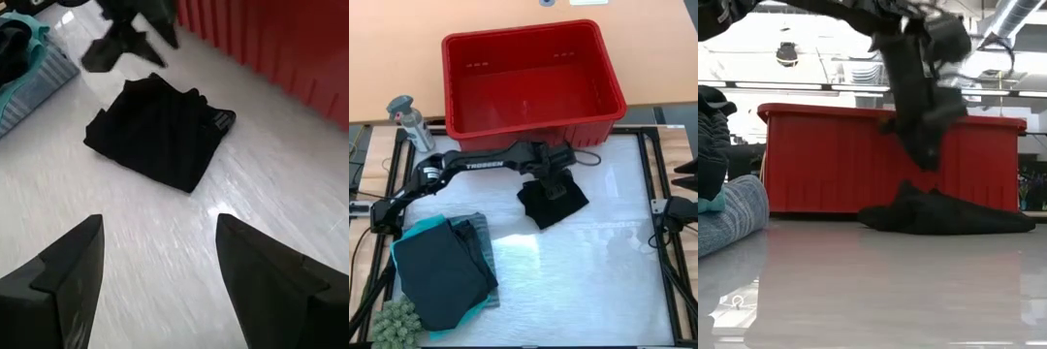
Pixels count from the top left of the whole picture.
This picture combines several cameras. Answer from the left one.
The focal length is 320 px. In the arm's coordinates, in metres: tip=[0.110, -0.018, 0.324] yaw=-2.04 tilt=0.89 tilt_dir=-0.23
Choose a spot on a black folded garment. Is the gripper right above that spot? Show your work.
Black folded garment: at (157, 131)
Spot straight below the gripper: (210, 312)
Gap right in the image ≈ -0.052 m
Gap up in the image ≈ 0.264 m
Image right, in the arm's axes = (cos(yaw), sin(yaw)) = (cos(-2.04), sin(-2.04)) = (-0.452, -0.892)
Image up, in the arm's axes = (-sin(yaw), cos(yaw)) = (0.892, -0.452)
Move = gap right × image right + gap up × image up = -0.052 × (-0.452, -0.892) + 0.264 × (0.892, -0.452) = (0.259, -0.073) m
Goal = tip + move = (0.110, -0.018) + (0.259, -0.073) = (0.369, -0.091) m
Length of the move = √(0.259² + (-0.073)²) = 0.269 m
Lined up (within 0.02 m)? 0.269 ≥ 0.02, so no
